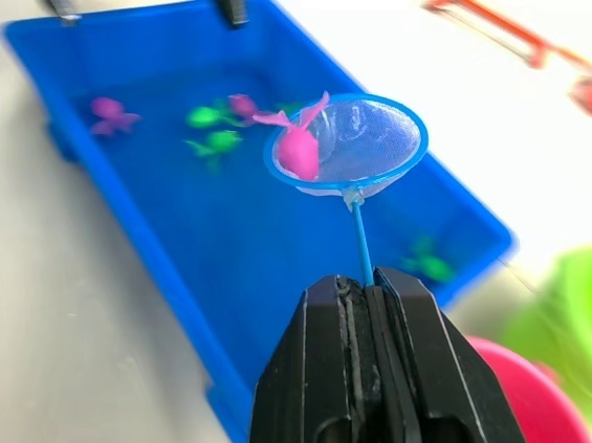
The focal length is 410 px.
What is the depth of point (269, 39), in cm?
33.9
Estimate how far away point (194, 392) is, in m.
0.23
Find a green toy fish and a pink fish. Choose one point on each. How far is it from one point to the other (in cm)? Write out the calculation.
Green toy fish: at (220, 141), depth ~ 31.2 cm
Pink fish: at (110, 110), depth ~ 28.4 cm
Offset across the image ~ 7.2 cm
Depth offset = 31.2 - 28.4 = 2.8 cm
Distance = sqrt(offset across the image**2 + depth offset**2) = sqrt(7.2**2 + 2.8**2) = 7.7 cm
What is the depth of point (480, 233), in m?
0.26
